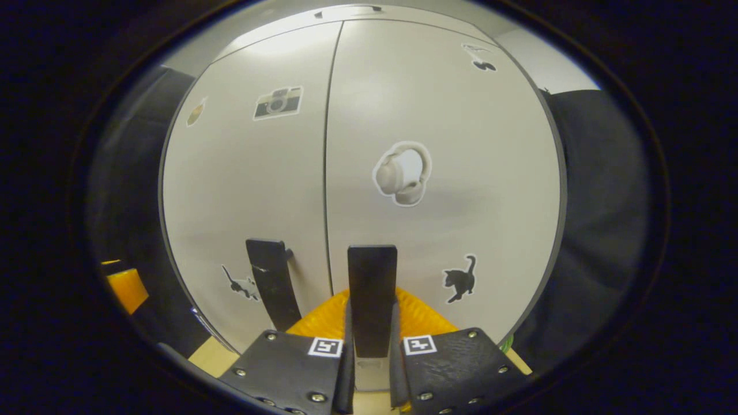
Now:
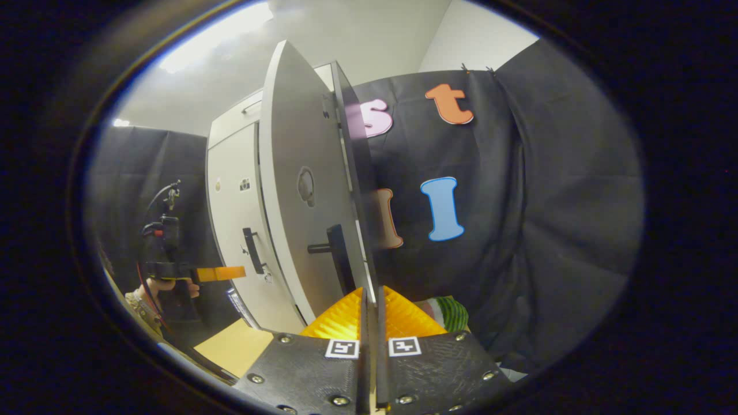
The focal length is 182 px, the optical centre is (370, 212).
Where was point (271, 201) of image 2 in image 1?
moved
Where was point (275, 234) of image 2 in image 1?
moved
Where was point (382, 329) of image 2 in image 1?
on the gripper
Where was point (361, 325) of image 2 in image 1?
on the gripper
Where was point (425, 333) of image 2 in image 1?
on the gripper
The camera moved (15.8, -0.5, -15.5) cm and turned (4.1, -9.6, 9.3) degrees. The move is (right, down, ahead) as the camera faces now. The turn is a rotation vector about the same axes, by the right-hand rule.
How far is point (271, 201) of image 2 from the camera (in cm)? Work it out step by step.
In image 1: it moved, so can't triangulate
Depth ≈ 10.7 cm
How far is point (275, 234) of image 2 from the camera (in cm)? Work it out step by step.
In image 1: it moved, so can't triangulate
Depth ≈ 11.2 cm
